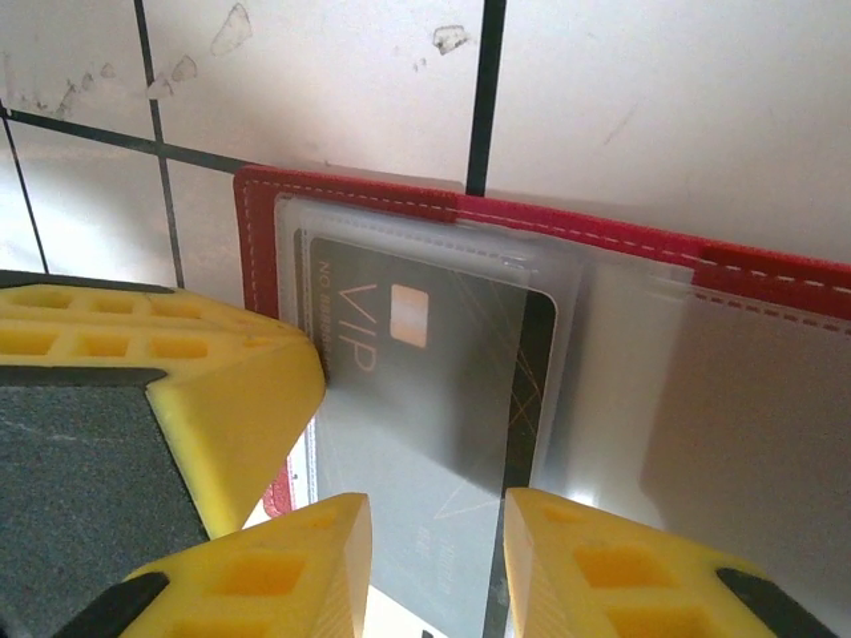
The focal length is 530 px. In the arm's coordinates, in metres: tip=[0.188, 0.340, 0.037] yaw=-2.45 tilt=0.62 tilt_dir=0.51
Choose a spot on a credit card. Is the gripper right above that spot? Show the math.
Credit card: at (452, 358)
Going straight down, the gripper lands at: (482, 471)
Offset right in the image ≈ -0.006 m
Offset up in the image ≈ 0.024 m
Image right, in the arm's axes = (cos(yaw), sin(yaw)) = (cos(-2.45), sin(-2.45)) = (-0.770, -0.638)
Image up, in the arm's axes = (-sin(yaw), cos(yaw)) = (0.638, -0.770)
Move = offset right · image right + offset up · image up = -0.006 · (-0.770, -0.638) + 0.024 · (0.638, -0.770) = (0.020, -0.015) m
New position = tip + move = (0.188, 0.340) + (0.020, -0.015) = (0.208, 0.325) m
Distance to move = √(0.020² + (-0.015)²) = 0.025 m
Lined up (within 0.02 m)? 0.025 ≥ 0.02, so no
